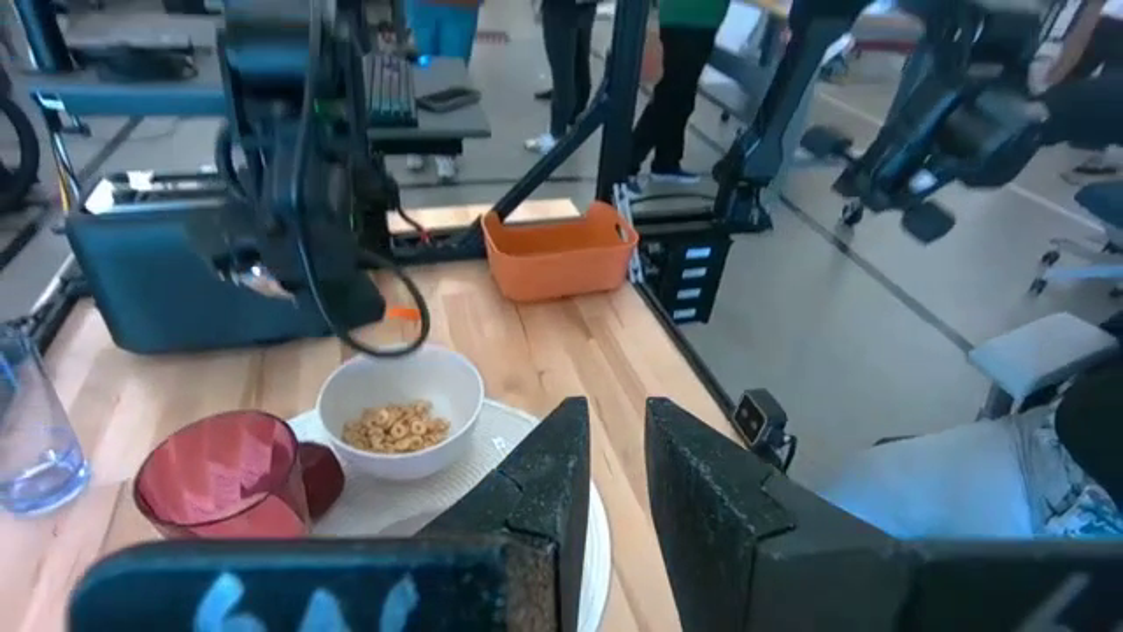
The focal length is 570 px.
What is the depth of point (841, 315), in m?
2.409
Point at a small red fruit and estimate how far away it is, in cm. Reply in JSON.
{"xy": [320, 474], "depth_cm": 48.2}
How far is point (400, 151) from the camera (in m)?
1.134
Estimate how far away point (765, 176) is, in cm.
93.0
